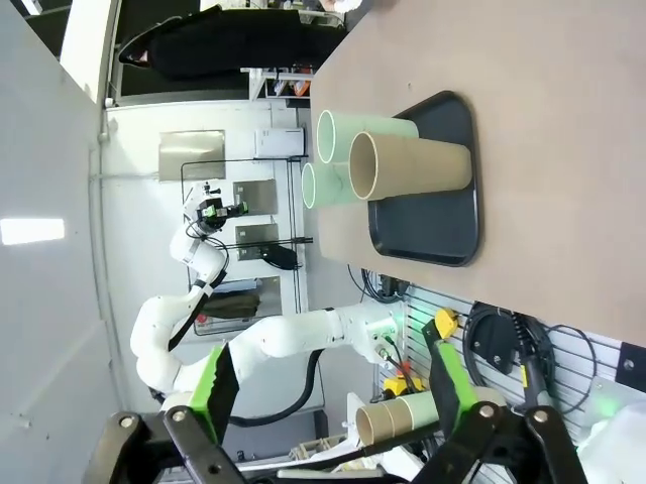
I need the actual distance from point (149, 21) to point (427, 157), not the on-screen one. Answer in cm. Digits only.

504.7

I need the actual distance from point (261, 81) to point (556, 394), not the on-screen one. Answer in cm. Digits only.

335.8

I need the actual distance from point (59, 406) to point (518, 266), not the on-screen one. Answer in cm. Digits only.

309.2

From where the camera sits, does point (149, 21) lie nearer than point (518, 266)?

no

